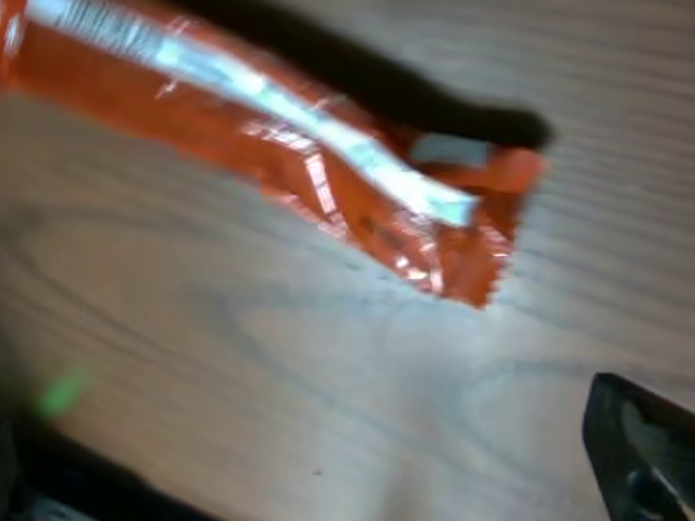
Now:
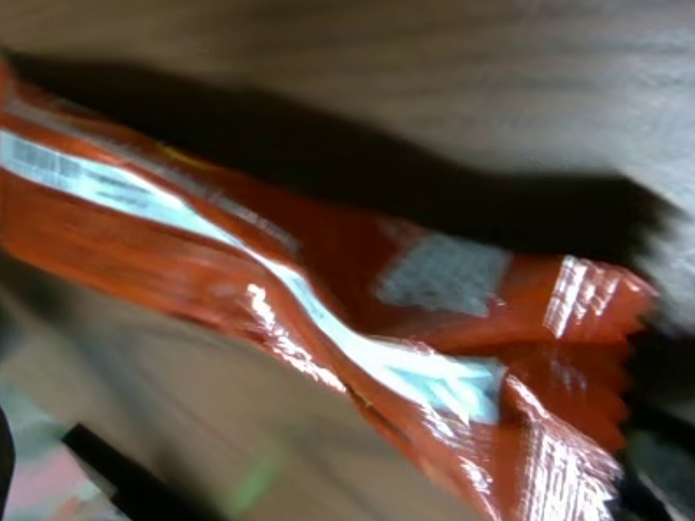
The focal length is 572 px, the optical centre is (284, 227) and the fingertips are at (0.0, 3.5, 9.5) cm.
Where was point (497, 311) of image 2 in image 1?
[484, 172]
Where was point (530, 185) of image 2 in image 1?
[482, 113]
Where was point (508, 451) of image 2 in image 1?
[467, 247]
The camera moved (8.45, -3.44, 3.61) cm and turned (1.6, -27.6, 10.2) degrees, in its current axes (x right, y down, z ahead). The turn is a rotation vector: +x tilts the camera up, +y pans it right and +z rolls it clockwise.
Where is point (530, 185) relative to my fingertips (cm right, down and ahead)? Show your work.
Match in image 1: (482, 113)
Lens distortion: small
With the camera's turn undone = (482, 113) rotated by (-1.6, 27.6, -10.2) degrees = (849, 17)
Parallax in x = 849 − 530 = 319 px
Pixels from centre = 849 − 284 = 565 px
Depth = (focal length × move right − pixels from centre × move ahead) / parallax = (572 × 8.45 − 565 × 3.61) / 319 = (4833.4 − 2039.65) / 319 = 2793.75 / 319 = 8.8 cm
Right of the camera = (x − centre x) × depth / focal length = (530 − 284) × 8.8 / 572 = 3.8 cm
Down from the camera = (y − centre y) × depth / focal length = (185 − 227) × 8.8 / 572 = -0.6 cm
Offset = (right, down, depth) − fingertips = (3.8, -0.6, 8.8) − (0.0, 3.5, 9.5) = (3.8, -4.1, -0.7) cm
Would the fingertips close on that exact spot? no
